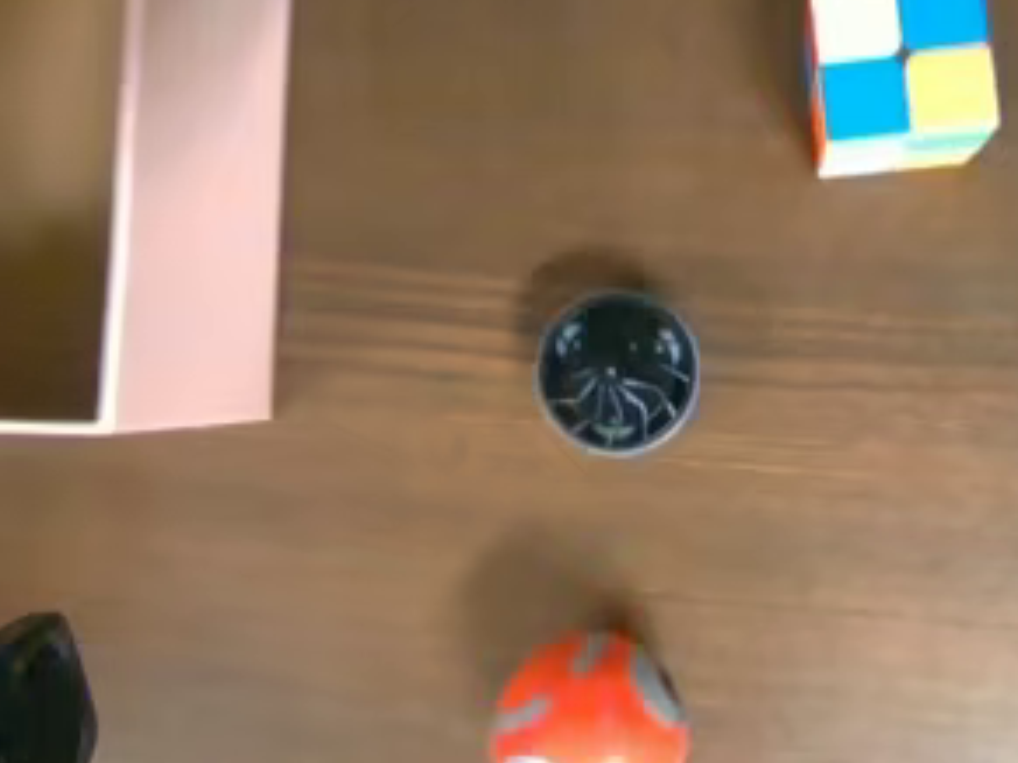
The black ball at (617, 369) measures 51 mm across.
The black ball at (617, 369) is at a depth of 360 mm.
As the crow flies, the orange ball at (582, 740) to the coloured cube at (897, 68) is 212 mm.
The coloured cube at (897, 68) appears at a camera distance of 332 mm.
